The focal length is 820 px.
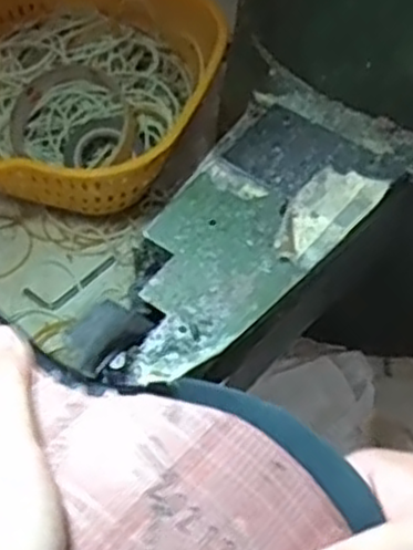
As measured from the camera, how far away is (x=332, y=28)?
363 mm

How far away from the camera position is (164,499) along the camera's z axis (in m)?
0.269

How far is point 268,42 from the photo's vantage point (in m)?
0.404

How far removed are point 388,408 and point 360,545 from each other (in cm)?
24.0

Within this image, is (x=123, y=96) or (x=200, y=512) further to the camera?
(x=123, y=96)

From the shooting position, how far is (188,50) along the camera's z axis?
0.608 m

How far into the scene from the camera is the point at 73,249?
0.555 meters

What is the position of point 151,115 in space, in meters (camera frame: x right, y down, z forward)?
(-0.038, -0.108, 0.556)

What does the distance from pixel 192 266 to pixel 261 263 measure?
2.8 cm

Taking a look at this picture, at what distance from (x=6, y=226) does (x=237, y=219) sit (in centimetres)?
26.7

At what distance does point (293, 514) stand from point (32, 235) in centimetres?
33.7

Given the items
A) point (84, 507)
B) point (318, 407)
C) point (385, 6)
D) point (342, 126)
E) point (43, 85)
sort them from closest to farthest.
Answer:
point (84, 507) → point (385, 6) → point (342, 126) → point (318, 407) → point (43, 85)

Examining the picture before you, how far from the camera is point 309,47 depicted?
0.382 m

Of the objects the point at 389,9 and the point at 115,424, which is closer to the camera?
the point at 115,424

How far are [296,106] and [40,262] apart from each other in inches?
9.32

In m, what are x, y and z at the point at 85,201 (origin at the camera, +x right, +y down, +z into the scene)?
(-0.078, -0.047, 0.531)

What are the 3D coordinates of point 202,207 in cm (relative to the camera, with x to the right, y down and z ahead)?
(-0.2, -2.9, 35.1)

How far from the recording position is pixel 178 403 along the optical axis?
0.942ft

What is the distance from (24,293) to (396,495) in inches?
12.43

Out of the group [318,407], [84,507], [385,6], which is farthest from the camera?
[318,407]

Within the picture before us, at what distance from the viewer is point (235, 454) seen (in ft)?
0.927

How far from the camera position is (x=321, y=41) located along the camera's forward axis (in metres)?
0.374

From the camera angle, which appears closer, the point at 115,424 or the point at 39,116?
the point at 115,424
